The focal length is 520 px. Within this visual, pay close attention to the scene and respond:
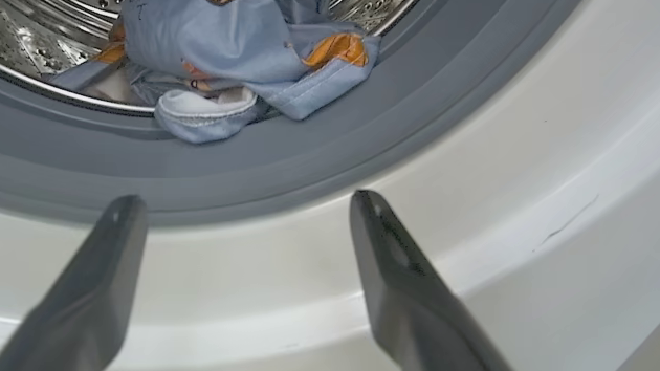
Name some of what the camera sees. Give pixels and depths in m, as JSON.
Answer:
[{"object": "grey gasket", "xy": [493, 14], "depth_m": 0.198}]

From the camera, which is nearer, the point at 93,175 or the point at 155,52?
the point at 93,175

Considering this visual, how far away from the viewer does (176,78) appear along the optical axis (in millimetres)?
295

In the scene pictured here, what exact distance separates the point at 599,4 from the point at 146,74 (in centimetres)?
24.7

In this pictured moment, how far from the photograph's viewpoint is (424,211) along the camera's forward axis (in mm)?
258

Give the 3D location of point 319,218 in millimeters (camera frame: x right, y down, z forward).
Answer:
(-6, 15, 248)

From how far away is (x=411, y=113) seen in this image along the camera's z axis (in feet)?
0.729

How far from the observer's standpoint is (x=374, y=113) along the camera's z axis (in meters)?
0.232

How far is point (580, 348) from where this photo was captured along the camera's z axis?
13.41 inches

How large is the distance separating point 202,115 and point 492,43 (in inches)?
5.51

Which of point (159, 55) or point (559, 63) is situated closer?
point (559, 63)

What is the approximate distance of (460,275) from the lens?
0.275 metres

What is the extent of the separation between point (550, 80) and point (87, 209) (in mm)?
204

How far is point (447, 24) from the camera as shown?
0.222 meters

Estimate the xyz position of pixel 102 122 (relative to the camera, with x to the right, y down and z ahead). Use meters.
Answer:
(-0.121, -0.033, 0.262)

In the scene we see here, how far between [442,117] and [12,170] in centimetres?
18.9

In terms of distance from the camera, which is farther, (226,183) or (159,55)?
(159,55)

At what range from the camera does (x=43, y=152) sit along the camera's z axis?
23.3cm
